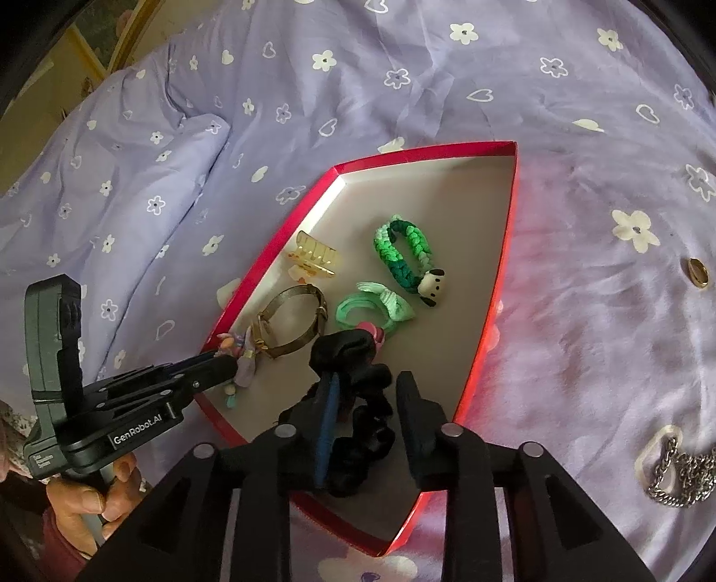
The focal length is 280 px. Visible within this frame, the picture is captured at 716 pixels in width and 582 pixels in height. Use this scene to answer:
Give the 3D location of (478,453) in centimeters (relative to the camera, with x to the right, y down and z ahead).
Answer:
(3.3, 4.2, 6.6)

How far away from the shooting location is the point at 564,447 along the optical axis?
0.09 metres

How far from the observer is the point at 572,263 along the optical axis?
0.13m

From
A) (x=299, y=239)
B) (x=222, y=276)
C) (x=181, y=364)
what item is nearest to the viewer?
(x=181, y=364)

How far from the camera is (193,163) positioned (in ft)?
1.60

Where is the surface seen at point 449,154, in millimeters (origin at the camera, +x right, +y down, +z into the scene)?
(79, -141, 217)

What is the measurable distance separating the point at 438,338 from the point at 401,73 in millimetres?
409

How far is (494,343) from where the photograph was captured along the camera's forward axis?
0.432 feet

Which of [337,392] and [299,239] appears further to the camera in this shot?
[299,239]

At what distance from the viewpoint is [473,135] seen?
233 mm

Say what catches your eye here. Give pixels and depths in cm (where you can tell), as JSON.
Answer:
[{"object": "gold ring", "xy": [698, 271]}, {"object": "black scrunchie", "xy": [363, 421], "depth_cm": 11.7}, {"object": "red-rimmed box", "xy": [464, 254], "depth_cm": 17.1}]

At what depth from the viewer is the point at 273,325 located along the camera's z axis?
21.4cm

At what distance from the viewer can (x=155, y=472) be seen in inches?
6.65

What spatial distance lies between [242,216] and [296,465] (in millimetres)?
376

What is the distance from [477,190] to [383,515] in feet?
0.75

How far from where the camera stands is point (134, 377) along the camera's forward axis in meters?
0.15

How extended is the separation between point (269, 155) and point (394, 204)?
0.33m

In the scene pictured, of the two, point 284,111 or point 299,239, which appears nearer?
point 299,239
